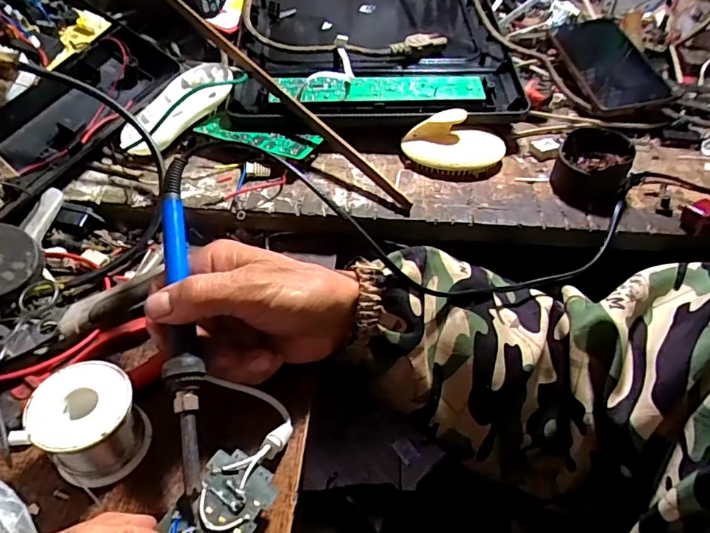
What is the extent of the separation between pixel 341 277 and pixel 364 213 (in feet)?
0.358

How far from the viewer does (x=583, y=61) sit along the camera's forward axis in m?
0.848

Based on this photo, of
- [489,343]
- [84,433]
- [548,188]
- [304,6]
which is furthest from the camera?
[304,6]

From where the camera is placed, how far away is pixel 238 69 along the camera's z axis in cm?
48.2

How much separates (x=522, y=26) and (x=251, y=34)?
1.130ft

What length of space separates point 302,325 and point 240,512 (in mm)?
105

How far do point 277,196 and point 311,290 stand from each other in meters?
0.156

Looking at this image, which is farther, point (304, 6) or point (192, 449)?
point (304, 6)

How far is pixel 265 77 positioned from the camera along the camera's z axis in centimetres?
45.3

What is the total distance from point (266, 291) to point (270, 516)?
12.5cm

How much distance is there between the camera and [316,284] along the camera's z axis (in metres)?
0.297

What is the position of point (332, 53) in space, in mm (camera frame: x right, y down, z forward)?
(-23, -221, 514)

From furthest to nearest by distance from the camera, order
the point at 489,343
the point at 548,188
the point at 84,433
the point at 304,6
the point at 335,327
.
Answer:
the point at 304,6 → the point at 548,188 → the point at 489,343 → the point at 335,327 → the point at 84,433

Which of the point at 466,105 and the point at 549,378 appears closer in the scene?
the point at 549,378

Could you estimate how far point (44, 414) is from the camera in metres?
0.261

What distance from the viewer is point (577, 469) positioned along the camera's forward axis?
37.5 cm

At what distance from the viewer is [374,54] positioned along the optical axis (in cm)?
51.4

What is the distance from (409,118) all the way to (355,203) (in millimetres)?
105

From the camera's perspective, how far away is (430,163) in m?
0.448

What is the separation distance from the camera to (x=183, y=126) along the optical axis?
45.3cm

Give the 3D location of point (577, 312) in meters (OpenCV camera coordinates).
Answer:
(0.169, 0.035, 0.375)

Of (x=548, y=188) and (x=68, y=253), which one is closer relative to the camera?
(x=68, y=253)

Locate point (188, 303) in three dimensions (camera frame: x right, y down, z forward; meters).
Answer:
(-0.090, 0.020, 0.269)
